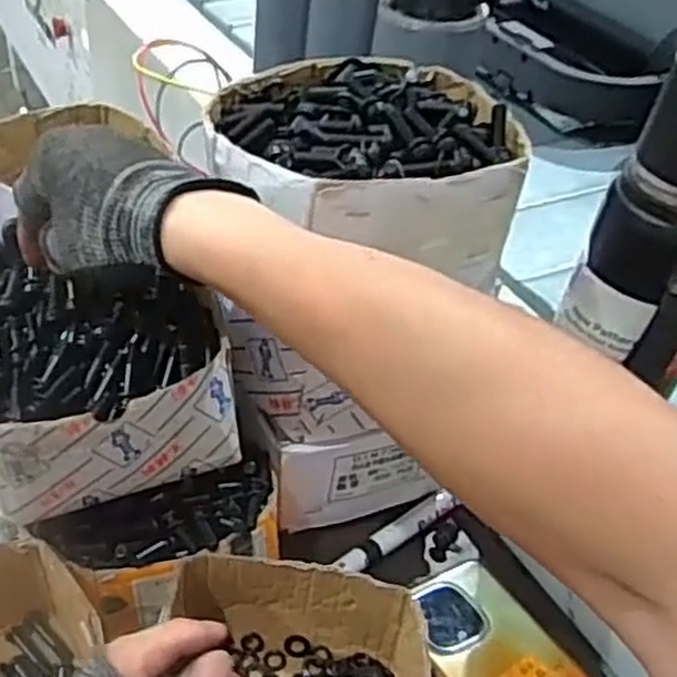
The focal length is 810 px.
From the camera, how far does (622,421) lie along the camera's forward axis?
267 millimetres

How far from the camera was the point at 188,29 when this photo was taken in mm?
1117

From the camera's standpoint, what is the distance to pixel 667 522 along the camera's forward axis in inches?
10.00

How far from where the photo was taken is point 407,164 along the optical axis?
0.43 metres

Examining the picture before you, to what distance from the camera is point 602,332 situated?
477 mm

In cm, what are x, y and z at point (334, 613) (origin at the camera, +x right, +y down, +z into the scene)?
(-0.3, 15.9, 45.9)

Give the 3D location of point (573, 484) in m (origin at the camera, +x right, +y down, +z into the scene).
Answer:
(0.073, 0.048, 0.270)

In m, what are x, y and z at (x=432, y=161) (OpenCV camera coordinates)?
(0.042, -0.082, 0.424)

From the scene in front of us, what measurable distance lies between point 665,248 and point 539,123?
21.43 inches

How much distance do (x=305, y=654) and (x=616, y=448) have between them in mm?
279

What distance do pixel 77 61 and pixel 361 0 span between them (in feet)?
3.58

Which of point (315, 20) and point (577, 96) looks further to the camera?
point (577, 96)

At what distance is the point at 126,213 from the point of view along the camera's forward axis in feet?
1.20

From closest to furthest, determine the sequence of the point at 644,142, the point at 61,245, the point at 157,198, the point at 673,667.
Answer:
the point at 673,667 < the point at 157,198 < the point at 61,245 < the point at 644,142

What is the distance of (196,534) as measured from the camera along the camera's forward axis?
1.497 feet

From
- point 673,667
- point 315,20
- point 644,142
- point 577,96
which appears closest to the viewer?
point 673,667

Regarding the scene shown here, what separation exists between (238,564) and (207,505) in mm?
43

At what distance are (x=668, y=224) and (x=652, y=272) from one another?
2.4cm

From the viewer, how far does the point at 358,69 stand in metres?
0.51

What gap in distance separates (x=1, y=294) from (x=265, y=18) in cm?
37.7

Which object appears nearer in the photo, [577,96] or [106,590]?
[106,590]

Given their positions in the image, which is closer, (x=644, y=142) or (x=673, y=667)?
(x=673, y=667)

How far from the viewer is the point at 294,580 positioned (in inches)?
17.82
